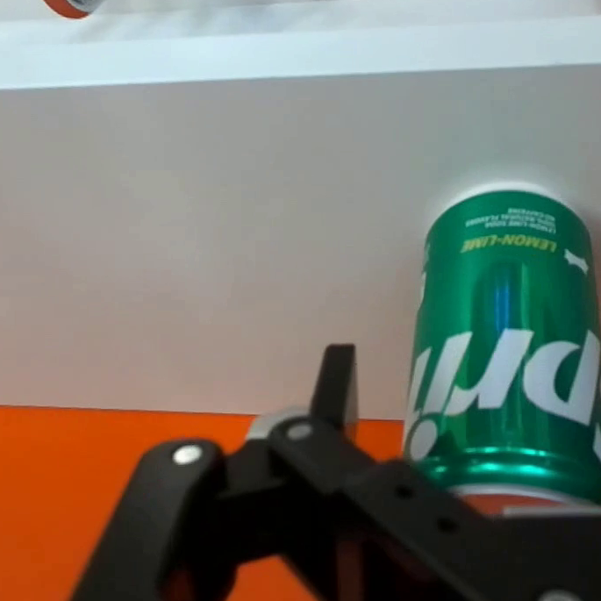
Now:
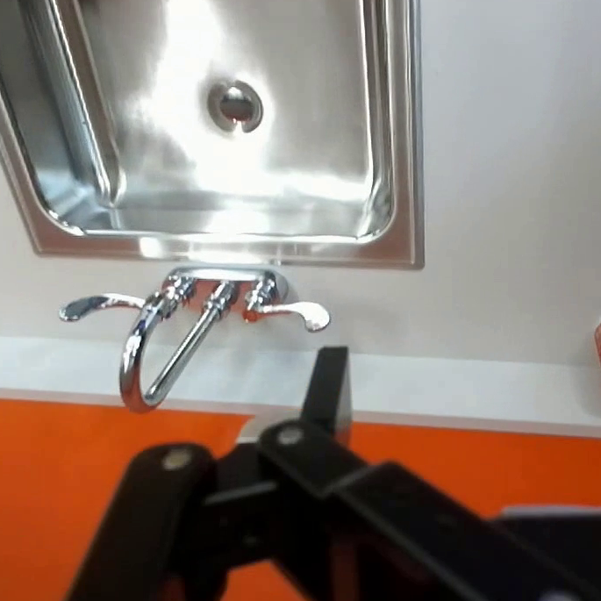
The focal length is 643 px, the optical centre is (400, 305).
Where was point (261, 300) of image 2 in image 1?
out of view
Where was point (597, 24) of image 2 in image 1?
out of view
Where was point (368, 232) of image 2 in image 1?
out of view
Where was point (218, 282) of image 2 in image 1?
out of view
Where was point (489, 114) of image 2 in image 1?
out of view
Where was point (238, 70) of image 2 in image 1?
out of view
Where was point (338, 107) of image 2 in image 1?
out of view
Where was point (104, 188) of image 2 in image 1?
out of view
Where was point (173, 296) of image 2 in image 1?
out of view
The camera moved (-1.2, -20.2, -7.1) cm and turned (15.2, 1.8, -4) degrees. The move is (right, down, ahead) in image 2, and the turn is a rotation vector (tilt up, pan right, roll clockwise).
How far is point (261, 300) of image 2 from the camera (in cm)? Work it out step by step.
Same point in image 1: out of view, so can't triangulate
Depth by eye ≈ 72.8 cm
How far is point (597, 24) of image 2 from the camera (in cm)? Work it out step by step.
Same point in image 1: out of view, so can't triangulate
Depth by eye ≈ 57.3 cm
